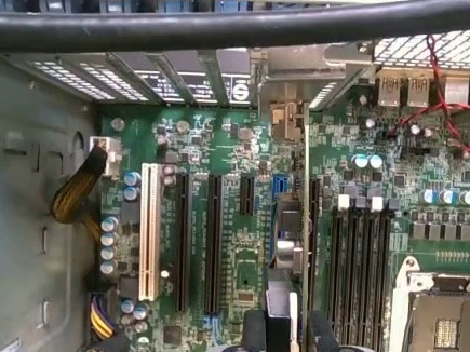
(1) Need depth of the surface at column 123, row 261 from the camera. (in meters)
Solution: 0.277
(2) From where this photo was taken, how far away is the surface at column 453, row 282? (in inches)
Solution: 10.5
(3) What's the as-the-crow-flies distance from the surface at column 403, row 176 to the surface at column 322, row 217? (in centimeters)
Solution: 5.9
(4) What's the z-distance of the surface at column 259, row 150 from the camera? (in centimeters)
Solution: 27.7
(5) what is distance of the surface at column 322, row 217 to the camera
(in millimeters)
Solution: 273
